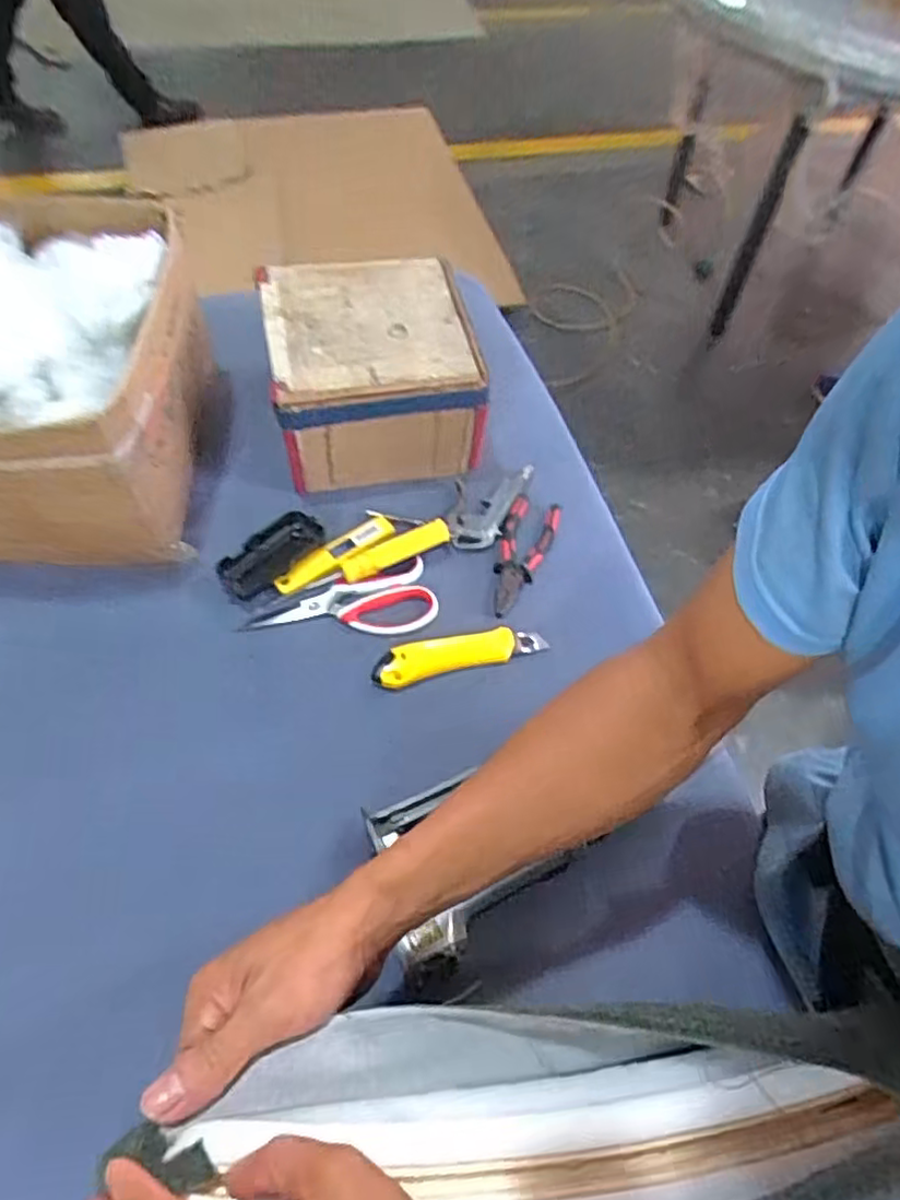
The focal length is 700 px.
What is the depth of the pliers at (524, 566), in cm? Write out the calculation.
Edge pixels: (548, 508), (503, 619)
Physical size across the line of sight ≈ 12.5 cm
Size in pixels = √((548 - 503)² + (619 - 508)²) = 120 px
Distance = focal length · physical size / size in pixels = 700 · 12.5 / 120 = 72.9 cm
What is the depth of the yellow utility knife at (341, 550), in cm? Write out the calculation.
Edge pixels: (277, 591), (390, 517)
Physical size across the line of sight ≈ 13.8 cm
Size in pixels = √((390 - 277)² + (591 - 517)²) = 135 px
Distance = focal length · physical size / size in pixels = 700 · 13.8 / 135 = 71.6 cm
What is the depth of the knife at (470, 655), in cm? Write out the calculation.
Edge pixels: (372, 677), (538, 635)
Physical size across the line of sight ≈ 16.2 cm
Size in pixels = √((538 - 372)² + (677 - 635)²) = 171 px
Distance = focal length · physical size / size in pixels = 700 · 16.2 / 171 = 66.3 cm
